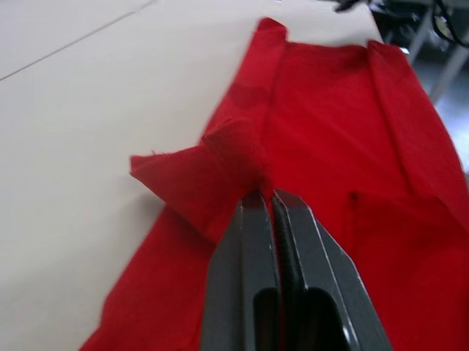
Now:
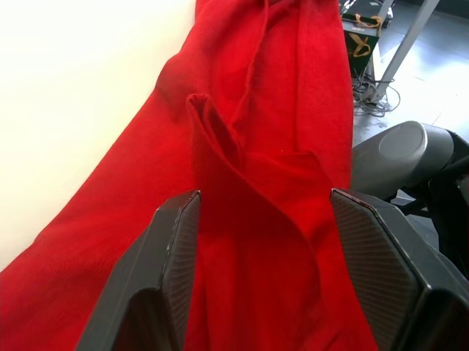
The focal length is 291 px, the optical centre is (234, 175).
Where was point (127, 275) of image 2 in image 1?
on the gripper
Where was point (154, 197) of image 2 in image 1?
hidden
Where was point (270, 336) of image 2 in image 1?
out of view
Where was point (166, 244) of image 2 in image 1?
on the gripper
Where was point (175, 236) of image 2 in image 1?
on the gripper
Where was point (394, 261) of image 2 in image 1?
on the gripper
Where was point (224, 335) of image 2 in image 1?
out of view
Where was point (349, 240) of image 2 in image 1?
on the gripper
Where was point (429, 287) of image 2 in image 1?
on the gripper
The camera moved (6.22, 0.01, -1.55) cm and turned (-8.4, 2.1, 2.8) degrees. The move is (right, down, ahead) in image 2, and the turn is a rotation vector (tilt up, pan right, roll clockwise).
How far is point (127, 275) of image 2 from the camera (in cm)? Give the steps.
Same point in image 1: it moves with the camera, so can't triangulate
Estimated depth ≈ 6.1 cm
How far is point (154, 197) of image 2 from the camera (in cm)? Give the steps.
Same point in image 1: hidden, so can't triangulate
Estimated depth ≈ 12.4 cm
